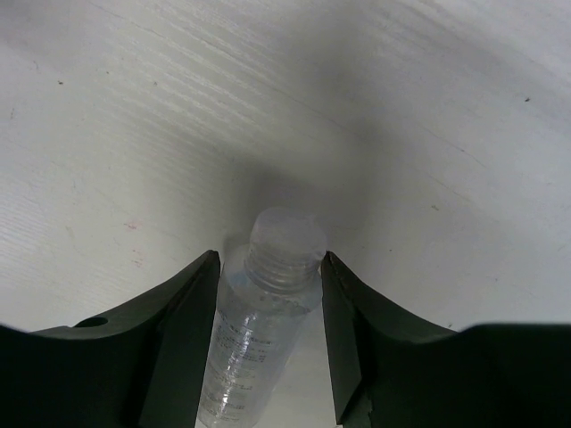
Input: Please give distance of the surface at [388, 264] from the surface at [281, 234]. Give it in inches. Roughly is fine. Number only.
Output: 2
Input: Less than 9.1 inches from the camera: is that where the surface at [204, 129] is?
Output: Yep.
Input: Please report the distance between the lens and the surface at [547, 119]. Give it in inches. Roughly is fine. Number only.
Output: 5
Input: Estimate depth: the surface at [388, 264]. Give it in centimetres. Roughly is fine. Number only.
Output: 16
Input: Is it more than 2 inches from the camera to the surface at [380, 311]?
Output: Yep.
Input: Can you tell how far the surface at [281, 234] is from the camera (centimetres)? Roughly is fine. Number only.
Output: 13
